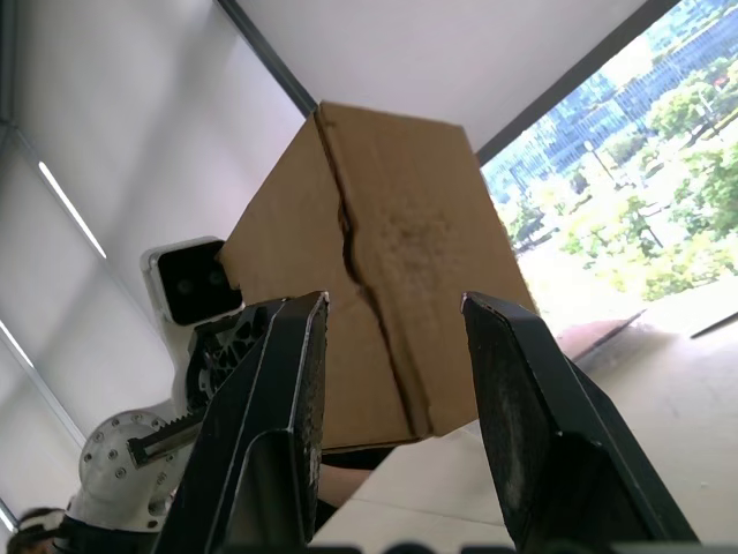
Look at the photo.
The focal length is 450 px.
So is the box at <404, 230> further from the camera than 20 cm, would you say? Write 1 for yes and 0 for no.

0

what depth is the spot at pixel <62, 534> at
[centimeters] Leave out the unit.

25.2

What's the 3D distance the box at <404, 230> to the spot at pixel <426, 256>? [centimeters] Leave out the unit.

1.0

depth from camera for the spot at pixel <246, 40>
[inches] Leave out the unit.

39.5

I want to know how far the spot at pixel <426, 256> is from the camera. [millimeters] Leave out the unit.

125

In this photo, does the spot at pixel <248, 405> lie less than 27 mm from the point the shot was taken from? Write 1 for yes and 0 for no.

0

